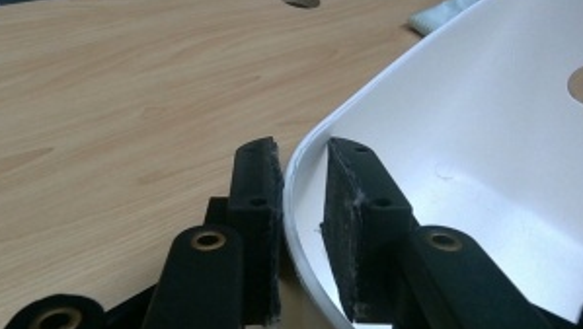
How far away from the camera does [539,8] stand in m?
0.237

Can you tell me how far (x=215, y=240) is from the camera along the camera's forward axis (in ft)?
0.233

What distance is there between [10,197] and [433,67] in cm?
24.1

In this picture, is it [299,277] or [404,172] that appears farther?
[404,172]

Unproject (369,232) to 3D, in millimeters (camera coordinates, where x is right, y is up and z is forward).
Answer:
(14, -12, 77)

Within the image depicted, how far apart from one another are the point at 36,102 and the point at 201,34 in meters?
0.165

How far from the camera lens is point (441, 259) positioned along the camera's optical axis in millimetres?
66

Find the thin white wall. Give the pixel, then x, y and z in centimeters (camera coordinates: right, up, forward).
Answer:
(307, 170), at (0.4, -0.2, 12.3)

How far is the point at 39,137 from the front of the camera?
27.0 centimetres

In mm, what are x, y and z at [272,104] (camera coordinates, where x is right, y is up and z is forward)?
(-16, 49, 344)

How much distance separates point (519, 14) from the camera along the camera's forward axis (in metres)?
0.238

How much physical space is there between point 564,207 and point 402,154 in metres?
0.122

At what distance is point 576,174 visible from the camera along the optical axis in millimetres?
266

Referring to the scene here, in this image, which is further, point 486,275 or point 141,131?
point 141,131

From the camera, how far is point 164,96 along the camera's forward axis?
32.3 cm

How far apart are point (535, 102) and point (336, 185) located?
217mm

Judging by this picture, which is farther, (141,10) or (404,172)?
(141,10)

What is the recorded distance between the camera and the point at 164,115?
0.308 m
